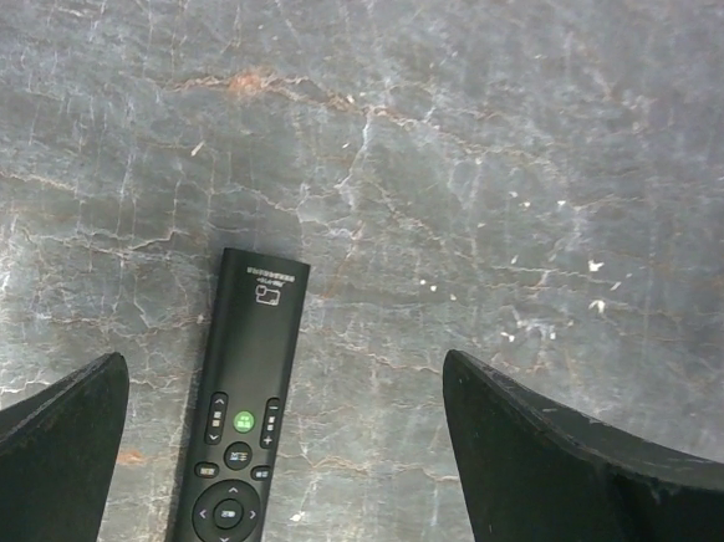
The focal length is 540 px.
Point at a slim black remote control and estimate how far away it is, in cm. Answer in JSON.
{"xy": [241, 398], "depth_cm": 22.7}
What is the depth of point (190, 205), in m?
0.228
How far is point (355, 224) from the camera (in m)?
0.258
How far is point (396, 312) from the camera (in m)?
0.269
